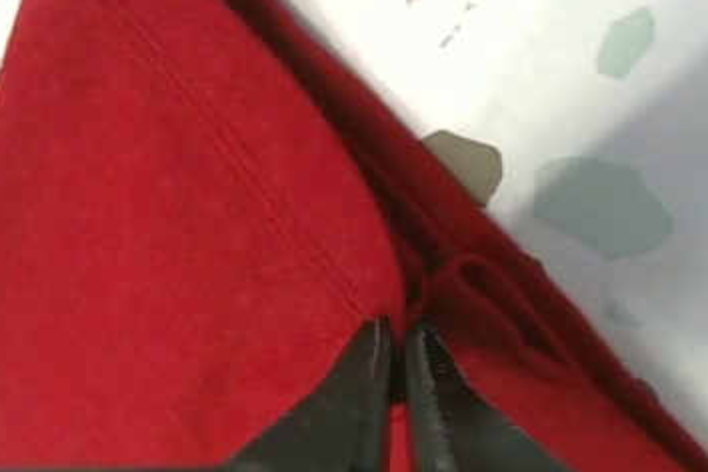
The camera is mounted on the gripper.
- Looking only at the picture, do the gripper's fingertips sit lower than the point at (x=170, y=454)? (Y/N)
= N
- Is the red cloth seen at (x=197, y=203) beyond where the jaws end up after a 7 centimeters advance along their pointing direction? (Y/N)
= N
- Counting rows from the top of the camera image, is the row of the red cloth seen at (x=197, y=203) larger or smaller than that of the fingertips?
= smaller
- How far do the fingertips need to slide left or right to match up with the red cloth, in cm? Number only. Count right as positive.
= -4.1
